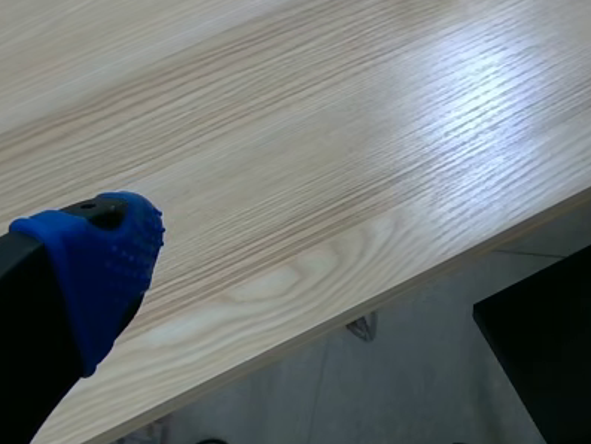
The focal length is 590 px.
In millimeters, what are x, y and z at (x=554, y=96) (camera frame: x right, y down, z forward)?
(134, -65, 290)

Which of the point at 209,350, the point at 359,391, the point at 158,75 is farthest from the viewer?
the point at 359,391

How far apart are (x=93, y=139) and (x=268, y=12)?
0.132 meters

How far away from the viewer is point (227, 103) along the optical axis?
34.1 cm

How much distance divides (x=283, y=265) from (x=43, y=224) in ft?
0.658

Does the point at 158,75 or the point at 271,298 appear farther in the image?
the point at 158,75

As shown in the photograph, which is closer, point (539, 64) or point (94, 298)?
point (94, 298)

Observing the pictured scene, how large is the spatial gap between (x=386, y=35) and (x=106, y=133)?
0.571 ft

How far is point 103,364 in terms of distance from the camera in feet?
0.936

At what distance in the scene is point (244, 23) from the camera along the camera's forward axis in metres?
0.367

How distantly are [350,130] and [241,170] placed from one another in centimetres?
6.2

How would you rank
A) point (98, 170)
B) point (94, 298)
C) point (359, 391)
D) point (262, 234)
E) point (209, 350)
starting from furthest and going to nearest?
1. point (359, 391)
2. point (98, 170)
3. point (262, 234)
4. point (209, 350)
5. point (94, 298)

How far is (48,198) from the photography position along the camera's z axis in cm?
34.0

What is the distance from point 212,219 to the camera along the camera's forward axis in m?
0.307

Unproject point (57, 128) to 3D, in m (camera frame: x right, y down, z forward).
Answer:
(-0.143, -0.057, 0.363)

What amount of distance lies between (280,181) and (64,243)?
22.2 centimetres

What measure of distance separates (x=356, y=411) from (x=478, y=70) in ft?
2.455

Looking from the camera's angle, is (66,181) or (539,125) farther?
(66,181)

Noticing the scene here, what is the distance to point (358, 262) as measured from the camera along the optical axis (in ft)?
0.908

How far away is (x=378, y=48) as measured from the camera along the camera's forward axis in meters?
0.332

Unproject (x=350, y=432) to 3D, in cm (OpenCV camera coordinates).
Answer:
(8.9, 33.3, 93.9)

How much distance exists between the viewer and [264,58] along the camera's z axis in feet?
1.148

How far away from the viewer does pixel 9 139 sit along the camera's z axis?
0.369 m
